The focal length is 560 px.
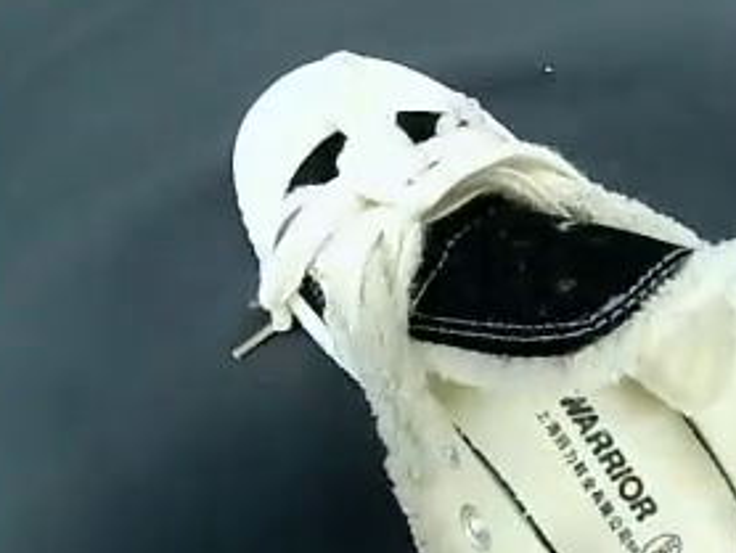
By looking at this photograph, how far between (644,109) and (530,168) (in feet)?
0.422

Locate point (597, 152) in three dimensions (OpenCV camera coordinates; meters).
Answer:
(0.091, -0.054, 0.214)

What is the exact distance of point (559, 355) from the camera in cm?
8.9

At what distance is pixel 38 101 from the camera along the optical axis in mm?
259

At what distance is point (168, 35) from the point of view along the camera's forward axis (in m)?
0.257

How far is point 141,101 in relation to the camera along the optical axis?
24.6cm

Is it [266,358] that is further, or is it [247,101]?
[247,101]

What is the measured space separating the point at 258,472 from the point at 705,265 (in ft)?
0.536

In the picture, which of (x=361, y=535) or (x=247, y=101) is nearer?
(x=361, y=535)

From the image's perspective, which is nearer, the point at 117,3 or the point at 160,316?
the point at 160,316

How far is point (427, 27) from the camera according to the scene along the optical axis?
23.9 centimetres

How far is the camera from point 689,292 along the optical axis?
0.085 metres

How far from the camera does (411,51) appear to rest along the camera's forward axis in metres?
0.236

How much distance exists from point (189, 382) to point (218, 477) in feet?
0.123

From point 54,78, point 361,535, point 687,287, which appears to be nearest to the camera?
point 687,287

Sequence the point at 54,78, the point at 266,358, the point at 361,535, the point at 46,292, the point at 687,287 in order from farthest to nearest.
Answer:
the point at 54,78, the point at 46,292, the point at 266,358, the point at 361,535, the point at 687,287

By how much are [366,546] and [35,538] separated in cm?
15.1

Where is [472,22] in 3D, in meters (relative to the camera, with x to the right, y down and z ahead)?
(0.042, -0.119, 0.238)

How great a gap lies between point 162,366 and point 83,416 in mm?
44

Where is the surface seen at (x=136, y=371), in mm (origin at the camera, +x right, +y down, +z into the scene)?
(-94, 34, 209)

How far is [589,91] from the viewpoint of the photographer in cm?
22.3

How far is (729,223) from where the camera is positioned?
7.86 inches

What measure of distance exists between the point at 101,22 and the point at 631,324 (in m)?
0.312
